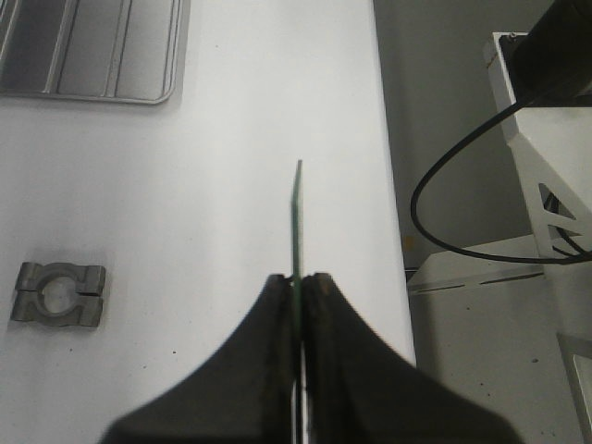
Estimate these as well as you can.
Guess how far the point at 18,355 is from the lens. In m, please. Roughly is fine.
0.29 m
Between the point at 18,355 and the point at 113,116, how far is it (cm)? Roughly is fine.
18 cm
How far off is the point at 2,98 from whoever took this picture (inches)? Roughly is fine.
14 in
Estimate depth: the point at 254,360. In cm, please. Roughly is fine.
8 cm
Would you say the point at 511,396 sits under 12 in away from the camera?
nope
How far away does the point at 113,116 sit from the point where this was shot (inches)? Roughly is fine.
14 in
